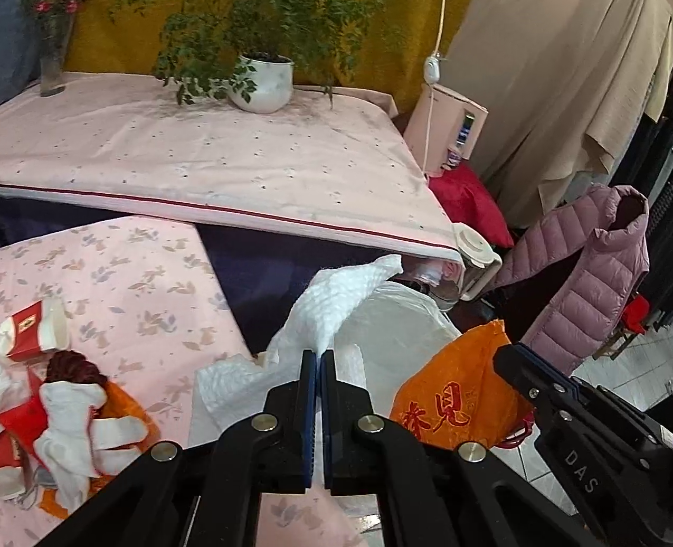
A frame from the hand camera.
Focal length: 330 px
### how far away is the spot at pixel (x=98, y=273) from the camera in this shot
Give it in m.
0.326 m

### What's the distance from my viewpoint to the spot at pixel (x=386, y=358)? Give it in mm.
480 mm

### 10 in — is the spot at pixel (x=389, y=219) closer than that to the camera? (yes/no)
no

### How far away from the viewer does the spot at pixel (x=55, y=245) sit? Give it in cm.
32.7 cm

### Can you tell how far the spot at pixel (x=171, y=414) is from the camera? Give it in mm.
251 mm

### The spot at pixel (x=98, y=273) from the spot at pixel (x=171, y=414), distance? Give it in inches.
8.2 in

